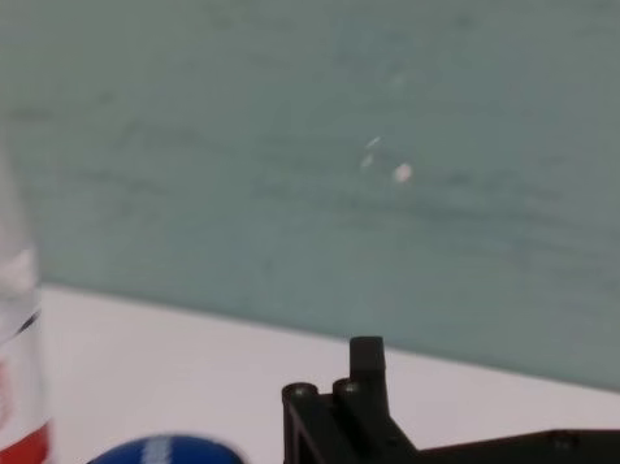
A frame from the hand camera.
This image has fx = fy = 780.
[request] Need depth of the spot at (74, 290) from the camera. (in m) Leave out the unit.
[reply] 0.682
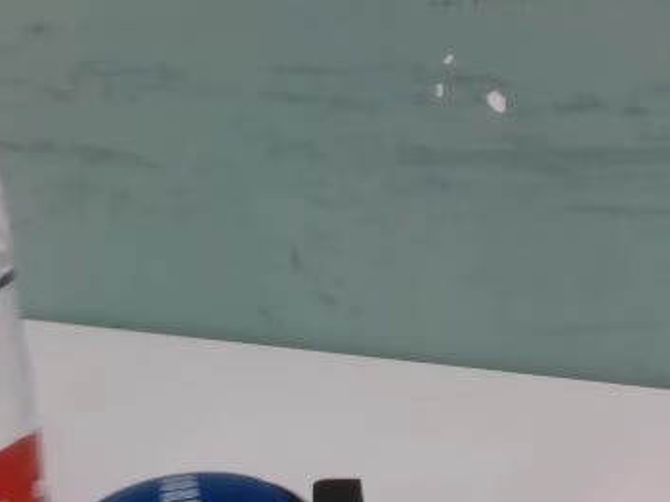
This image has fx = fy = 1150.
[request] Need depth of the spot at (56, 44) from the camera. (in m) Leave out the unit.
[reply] 0.605
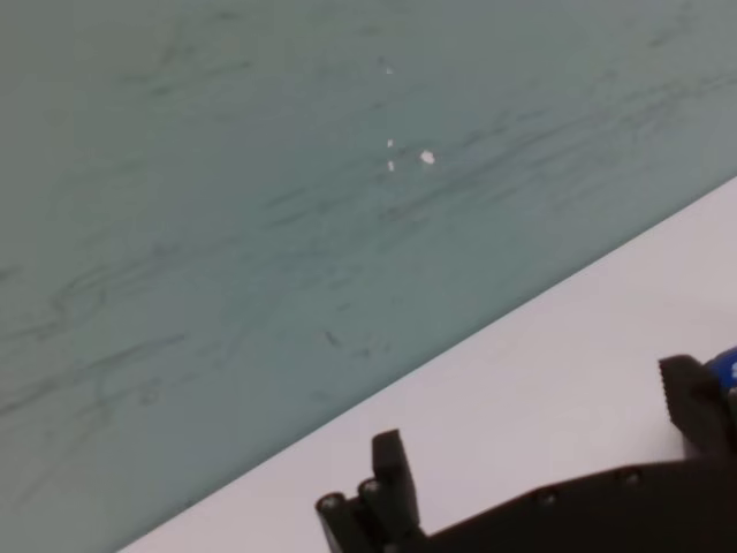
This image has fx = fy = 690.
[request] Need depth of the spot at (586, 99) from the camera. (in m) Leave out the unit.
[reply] 0.493
